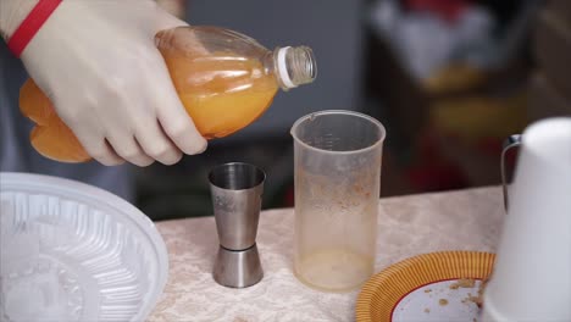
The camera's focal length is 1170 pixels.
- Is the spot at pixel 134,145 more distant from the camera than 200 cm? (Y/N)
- N
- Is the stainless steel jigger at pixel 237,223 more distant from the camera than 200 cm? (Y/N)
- N
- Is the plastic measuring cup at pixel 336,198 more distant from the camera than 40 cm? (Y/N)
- Y
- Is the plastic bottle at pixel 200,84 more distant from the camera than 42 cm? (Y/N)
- Y
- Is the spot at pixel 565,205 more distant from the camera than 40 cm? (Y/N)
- Y
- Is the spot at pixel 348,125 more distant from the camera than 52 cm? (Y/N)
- Y
